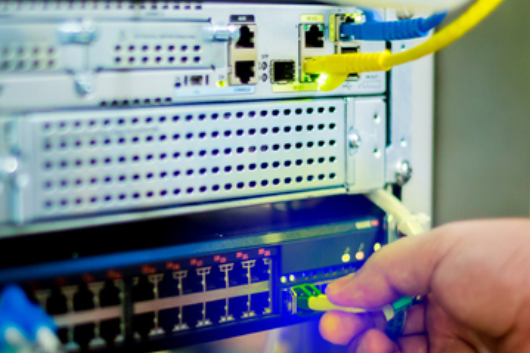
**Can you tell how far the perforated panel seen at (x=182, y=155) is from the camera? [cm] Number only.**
43.0

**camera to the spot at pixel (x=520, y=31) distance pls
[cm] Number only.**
50.3

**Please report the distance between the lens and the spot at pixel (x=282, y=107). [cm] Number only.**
45.9

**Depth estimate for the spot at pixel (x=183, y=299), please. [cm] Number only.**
43.9

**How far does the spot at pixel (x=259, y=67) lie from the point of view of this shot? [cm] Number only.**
45.2

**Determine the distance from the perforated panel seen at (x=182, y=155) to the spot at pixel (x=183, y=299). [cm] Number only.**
6.6

